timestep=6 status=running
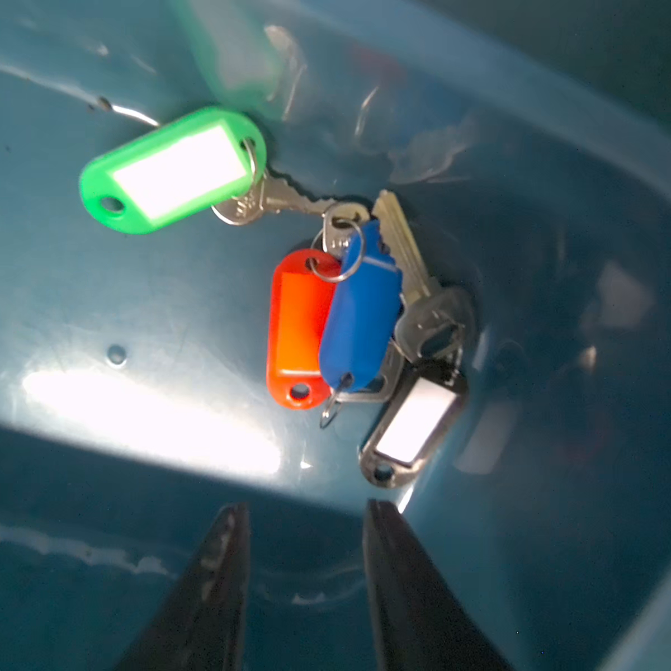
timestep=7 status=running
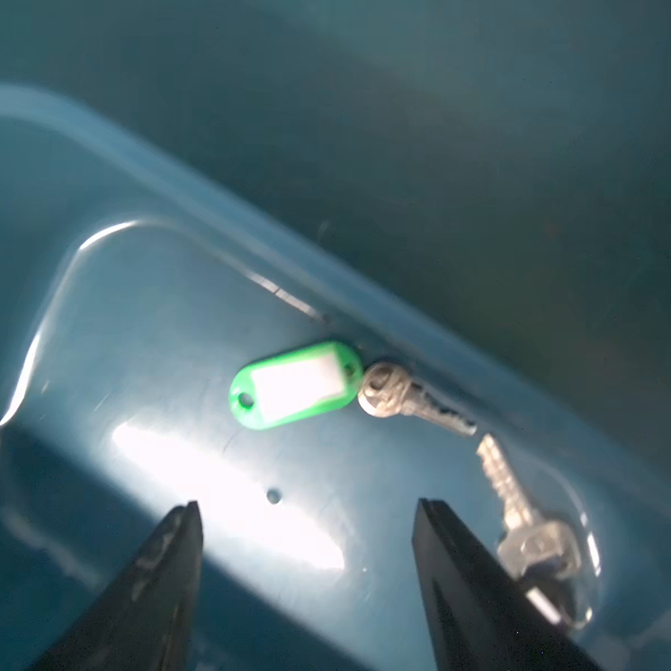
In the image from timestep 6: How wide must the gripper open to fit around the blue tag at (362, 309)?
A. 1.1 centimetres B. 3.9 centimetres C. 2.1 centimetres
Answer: C. 2.1 centimetres
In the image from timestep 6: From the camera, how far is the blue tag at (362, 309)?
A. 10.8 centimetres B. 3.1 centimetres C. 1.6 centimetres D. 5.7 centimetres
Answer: A. 10.8 centimetres
